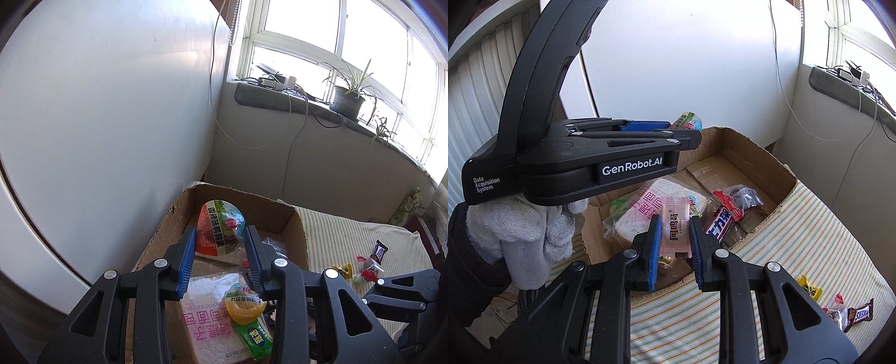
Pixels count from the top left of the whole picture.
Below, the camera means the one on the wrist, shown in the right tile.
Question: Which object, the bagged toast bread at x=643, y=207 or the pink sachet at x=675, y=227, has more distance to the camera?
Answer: The bagged toast bread.

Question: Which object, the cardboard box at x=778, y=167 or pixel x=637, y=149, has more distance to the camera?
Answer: The cardboard box at x=778, y=167.

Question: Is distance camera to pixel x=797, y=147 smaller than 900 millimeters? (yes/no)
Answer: Yes

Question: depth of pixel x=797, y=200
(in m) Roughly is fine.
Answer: Roughly 0.23 meters from the viewpoint.

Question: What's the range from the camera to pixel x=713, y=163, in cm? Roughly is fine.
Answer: About 30 centimeters.

